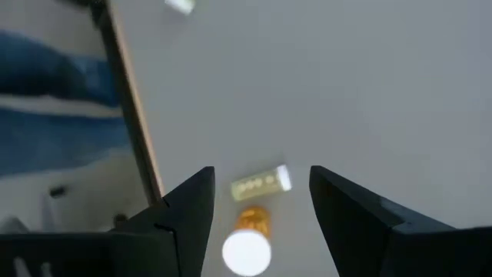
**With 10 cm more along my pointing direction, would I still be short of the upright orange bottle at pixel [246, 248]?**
No.

